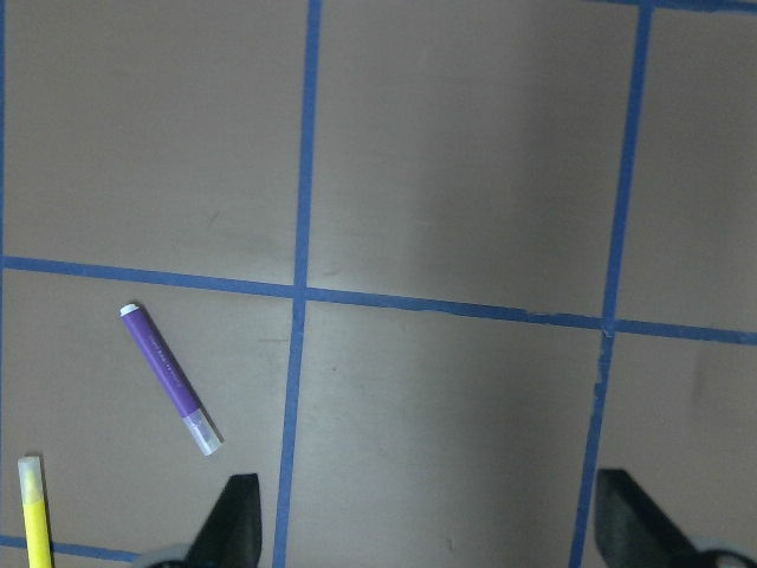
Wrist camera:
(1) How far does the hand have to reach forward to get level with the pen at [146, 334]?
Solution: 26.7 cm
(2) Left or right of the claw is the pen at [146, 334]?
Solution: left
